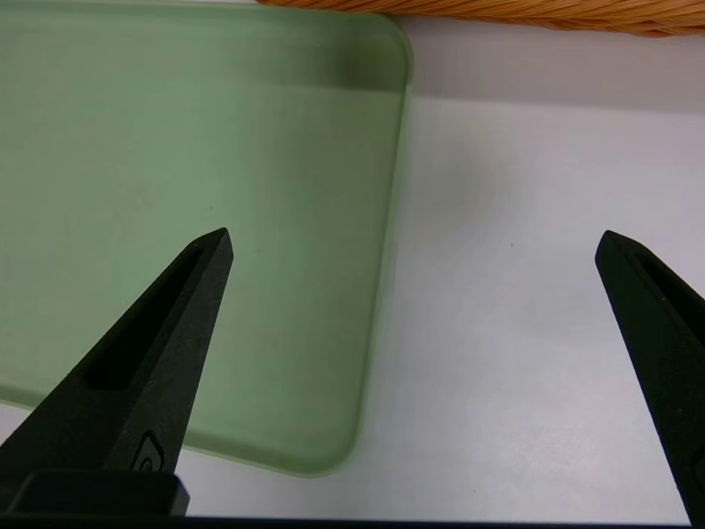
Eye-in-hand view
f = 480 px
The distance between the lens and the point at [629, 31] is twenty-five centimetres.
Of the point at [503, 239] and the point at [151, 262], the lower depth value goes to the point at [503, 239].
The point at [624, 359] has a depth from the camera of twenty-five centimetres.
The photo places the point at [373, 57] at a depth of twenty-eight centimetres.
